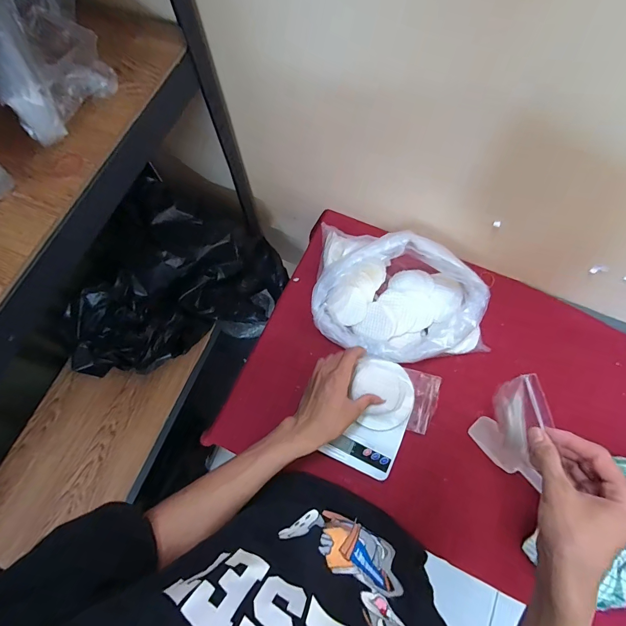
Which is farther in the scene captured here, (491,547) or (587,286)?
(587,286)

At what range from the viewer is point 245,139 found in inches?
25.52

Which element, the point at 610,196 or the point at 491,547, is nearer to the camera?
the point at 491,547

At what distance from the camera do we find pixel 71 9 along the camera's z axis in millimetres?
407

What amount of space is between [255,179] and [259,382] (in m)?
0.424

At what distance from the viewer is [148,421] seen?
2.591 feet

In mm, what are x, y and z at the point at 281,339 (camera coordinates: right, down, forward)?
(-58, 49, 632)

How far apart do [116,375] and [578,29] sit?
1.151m

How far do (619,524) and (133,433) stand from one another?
0.840 m

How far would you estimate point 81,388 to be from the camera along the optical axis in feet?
2.674

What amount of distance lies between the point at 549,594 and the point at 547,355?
1.555 feet

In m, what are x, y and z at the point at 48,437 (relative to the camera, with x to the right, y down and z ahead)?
(-0.604, 0.285, 0.783)

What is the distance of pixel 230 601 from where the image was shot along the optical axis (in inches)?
9.36

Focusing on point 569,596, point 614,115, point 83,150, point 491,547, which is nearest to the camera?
point 569,596

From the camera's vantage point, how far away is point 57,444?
779 millimetres

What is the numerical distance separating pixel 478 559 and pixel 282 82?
851mm

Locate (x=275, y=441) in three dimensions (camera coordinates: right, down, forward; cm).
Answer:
(-4.9, 16.8, 44.9)

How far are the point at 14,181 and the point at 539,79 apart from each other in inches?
34.39

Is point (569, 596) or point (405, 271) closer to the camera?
point (569, 596)

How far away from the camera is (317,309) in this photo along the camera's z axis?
588 millimetres

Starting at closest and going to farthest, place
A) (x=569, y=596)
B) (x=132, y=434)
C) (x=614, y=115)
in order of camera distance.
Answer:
1. (x=569, y=596)
2. (x=614, y=115)
3. (x=132, y=434)

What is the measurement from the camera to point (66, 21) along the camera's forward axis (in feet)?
1.305

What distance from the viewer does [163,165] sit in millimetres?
928
